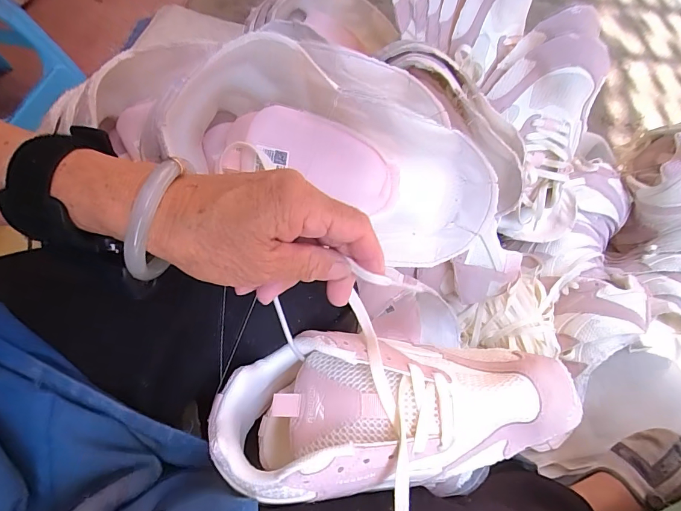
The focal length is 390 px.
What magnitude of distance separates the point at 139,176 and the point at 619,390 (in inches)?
29.57

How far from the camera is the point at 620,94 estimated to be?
0.928m

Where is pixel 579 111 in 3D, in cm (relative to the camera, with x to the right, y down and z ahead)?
(27.6, -16.7, 45.4)

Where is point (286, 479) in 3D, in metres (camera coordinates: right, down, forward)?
(-0.033, 0.137, 0.241)

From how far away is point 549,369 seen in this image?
0.268 meters

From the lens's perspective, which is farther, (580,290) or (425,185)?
(580,290)

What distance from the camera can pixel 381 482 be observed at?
0.853 ft

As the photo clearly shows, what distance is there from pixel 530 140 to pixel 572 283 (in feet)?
0.733

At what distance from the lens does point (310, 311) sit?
0.293 metres

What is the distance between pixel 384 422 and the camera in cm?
25.7

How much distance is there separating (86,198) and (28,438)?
0.595 feet

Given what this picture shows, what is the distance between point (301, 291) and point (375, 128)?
13.2 cm

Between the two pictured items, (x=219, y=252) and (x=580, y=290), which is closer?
(x=219, y=252)

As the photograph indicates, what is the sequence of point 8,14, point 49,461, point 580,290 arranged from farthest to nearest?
1. point 8,14
2. point 580,290
3. point 49,461

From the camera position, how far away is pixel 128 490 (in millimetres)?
257

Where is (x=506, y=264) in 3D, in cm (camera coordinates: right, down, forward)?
(19.7, 1.1, 46.6)

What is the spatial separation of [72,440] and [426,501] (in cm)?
24.0

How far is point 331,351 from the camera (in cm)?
26.7

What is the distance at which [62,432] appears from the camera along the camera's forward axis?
25.4cm

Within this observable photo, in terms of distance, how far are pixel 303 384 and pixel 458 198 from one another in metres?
0.185

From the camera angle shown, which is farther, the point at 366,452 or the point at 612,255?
the point at 612,255

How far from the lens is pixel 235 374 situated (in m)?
0.279

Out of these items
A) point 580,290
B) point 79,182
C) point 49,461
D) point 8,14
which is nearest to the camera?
point 79,182
